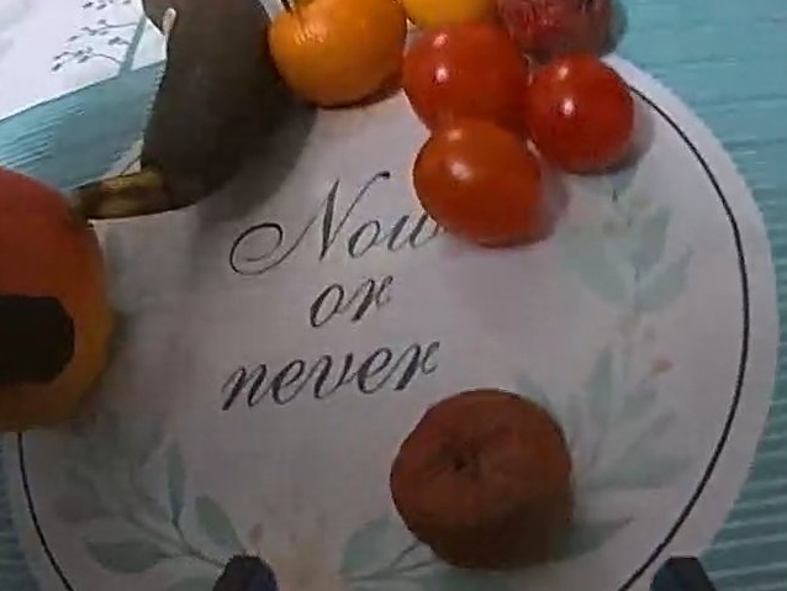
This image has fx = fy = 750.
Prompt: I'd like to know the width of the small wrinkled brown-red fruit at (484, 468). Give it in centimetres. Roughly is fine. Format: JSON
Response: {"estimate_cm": 3}

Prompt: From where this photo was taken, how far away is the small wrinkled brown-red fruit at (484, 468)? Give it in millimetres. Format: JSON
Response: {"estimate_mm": 127}

